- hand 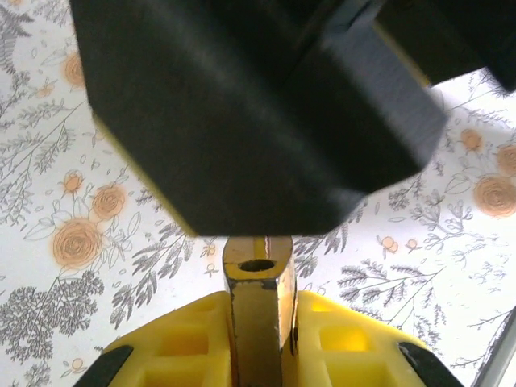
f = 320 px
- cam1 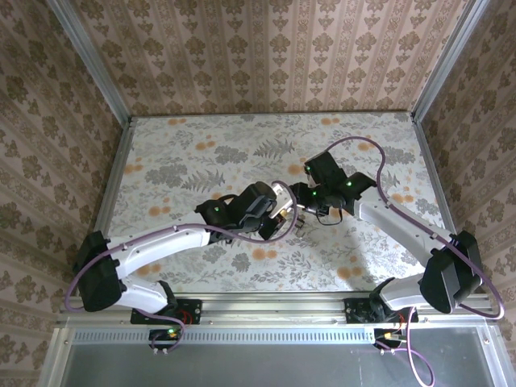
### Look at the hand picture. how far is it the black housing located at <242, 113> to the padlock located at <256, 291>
3.7 centimetres.

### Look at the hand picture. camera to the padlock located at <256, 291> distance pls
6.3 centimetres.

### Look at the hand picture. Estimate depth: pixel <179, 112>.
4.7 centimetres.

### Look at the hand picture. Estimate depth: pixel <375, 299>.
24.7 centimetres.

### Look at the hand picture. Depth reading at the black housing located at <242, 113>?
4.1 centimetres.

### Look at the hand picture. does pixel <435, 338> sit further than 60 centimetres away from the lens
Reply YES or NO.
NO.

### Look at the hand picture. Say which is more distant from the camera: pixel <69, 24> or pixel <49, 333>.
Pixel <69, 24>.

